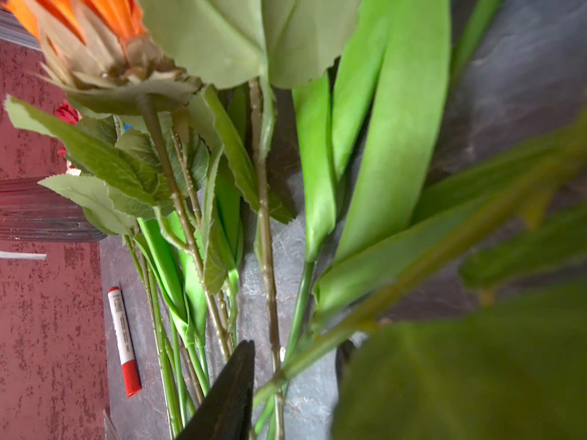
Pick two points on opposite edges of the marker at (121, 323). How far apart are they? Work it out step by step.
Physical span ~ 14.2 cm
Edges: (114, 286), (134, 393)
Span in the image = sqrt((134 - 114)**2 + (393 - 286)**2) = 109 px
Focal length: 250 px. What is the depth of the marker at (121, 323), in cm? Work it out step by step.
Distance = focal length * physical span / span in the image = 250 * 14.2 / 109 = 32.6 cm
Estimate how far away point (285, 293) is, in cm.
13.5
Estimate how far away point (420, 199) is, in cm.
8.1
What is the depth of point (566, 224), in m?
0.063
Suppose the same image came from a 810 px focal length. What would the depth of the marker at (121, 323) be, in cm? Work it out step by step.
Distance = focal length * physical span / span in the image = 810 * 14.2 / 109 = 105.5 cm
